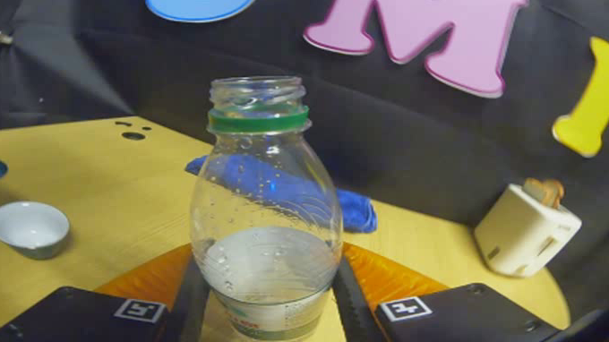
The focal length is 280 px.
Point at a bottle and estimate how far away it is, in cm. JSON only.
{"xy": [264, 200], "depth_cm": 9.0}
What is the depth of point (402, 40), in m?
0.448
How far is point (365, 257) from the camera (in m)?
0.115
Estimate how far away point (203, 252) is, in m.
0.098
